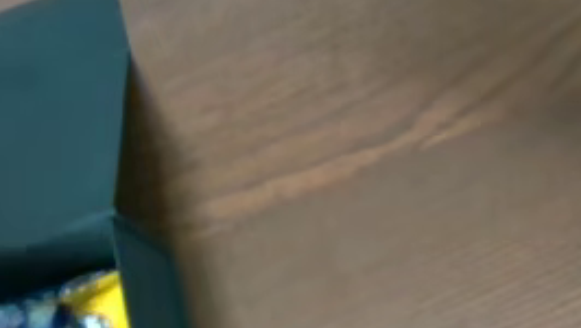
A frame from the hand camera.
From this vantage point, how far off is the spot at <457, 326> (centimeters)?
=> 43.0
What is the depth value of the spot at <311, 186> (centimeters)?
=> 49.2
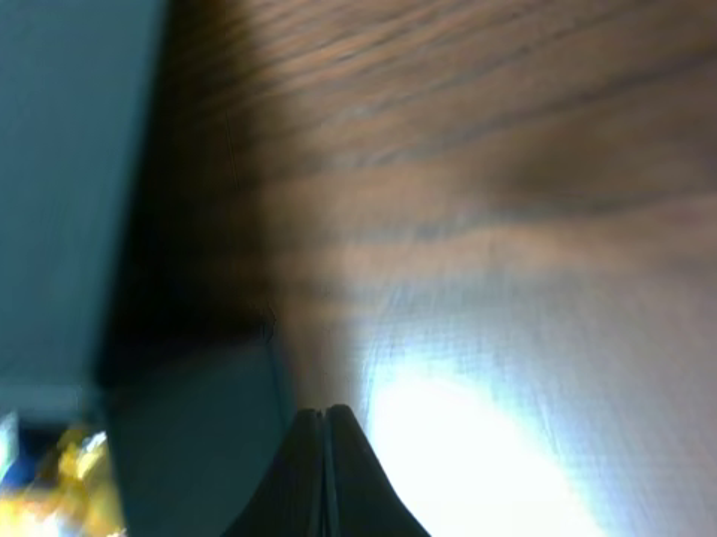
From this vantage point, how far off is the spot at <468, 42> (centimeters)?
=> 13.6
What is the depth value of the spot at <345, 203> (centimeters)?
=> 15.8
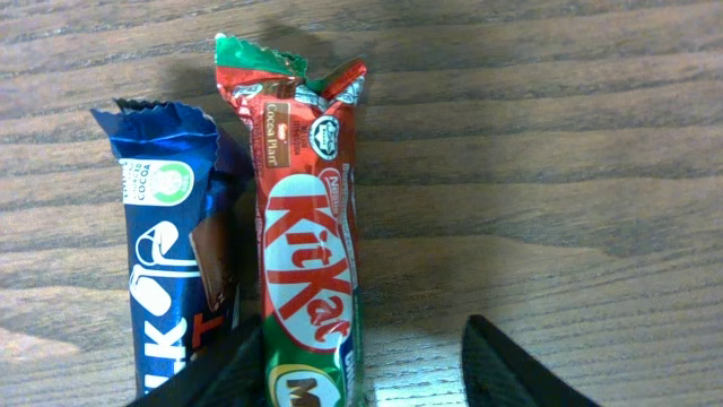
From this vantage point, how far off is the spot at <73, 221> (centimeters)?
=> 11.0
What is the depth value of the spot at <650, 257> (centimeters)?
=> 10.5
